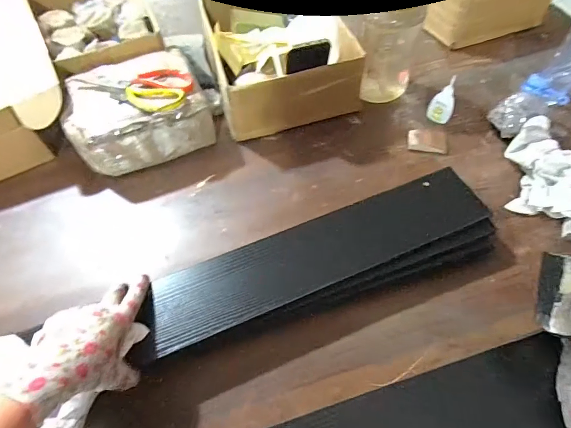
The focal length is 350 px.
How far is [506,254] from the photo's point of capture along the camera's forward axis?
0.514 m

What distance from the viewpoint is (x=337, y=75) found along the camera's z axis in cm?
59.9

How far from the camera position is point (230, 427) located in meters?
0.430

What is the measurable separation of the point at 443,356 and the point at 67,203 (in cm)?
61.5

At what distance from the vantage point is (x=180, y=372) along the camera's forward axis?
0.456 metres

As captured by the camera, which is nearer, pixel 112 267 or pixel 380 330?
pixel 380 330

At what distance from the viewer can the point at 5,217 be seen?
58.0 cm

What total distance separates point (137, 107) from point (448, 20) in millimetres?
652

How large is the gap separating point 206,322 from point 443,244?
0.334 metres

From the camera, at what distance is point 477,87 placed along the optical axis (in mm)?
717

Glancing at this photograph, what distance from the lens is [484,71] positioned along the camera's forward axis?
2.395 ft

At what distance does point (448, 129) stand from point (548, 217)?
219 mm

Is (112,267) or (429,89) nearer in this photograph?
(112,267)

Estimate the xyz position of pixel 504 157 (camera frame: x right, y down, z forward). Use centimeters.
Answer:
(37.9, -9.8, 62.3)

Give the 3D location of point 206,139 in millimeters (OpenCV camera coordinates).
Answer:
(-143, -136, 637)

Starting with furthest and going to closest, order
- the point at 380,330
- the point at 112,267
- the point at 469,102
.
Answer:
1. the point at 469,102
2. the point at 112,267
3. the point at 380,330

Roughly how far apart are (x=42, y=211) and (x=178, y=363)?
0.354m

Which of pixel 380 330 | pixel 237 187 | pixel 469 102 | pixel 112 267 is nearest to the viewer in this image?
pixel 380 330

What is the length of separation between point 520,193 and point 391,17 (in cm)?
35.5

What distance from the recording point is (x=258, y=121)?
624 mm

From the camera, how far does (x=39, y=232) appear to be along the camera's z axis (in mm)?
564

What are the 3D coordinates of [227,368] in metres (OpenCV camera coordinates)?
(-0.076, 0.203, 0.462)

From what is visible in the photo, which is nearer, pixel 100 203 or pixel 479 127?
pixel 100 203
